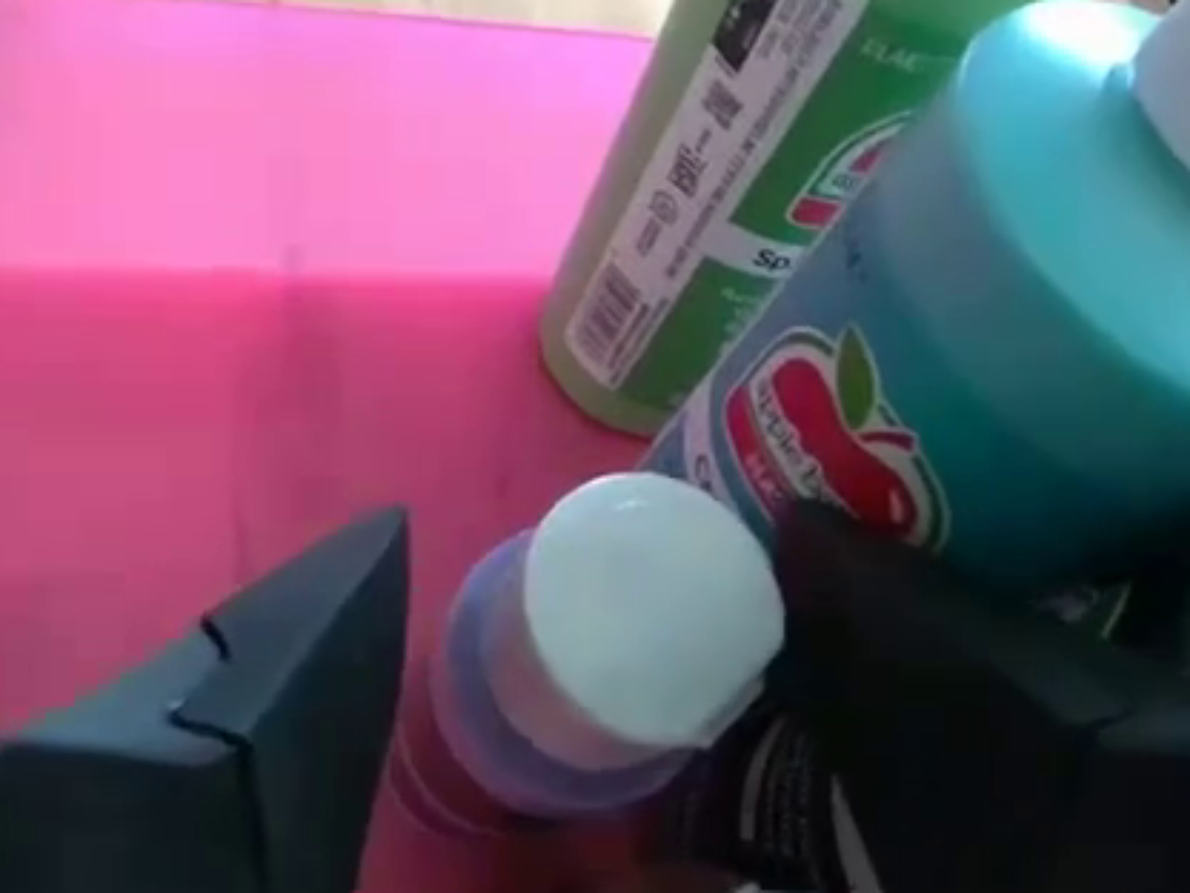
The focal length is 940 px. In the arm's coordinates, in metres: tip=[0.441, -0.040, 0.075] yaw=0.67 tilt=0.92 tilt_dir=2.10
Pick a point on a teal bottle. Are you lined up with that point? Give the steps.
Teal bottle: at (1048, 313)
Where the gripper would land if it went straight down: (617, 549)
Error right in the image ≈ 0.026 m
Error up in the image ≈ 0.005 m
Image right, in the arm's axes = (cos(yaw), sin(yaw)) = (cos(0.67), sin(0.67)) = (0.784, 0.621)
Image up, in the arm's axes = (-sin(yaw), cos(yaw)) = (-0.621, 0.784)
Move = error right * image right + error up * image up = 0.026 * (0.784, 0.621) + 0.005 * (-0.621, 0.784) = (0.017, 0.020) m
Target = tip + move = (0.441, -0.040) + (0.017, 0.020) = (0.458, -0.020) m
Distance to move = sqrt(0.017^2 + 0.020^2) = 0.026 m
Lined up (within 0.02 m)? 0.026 >= 0.02, so no
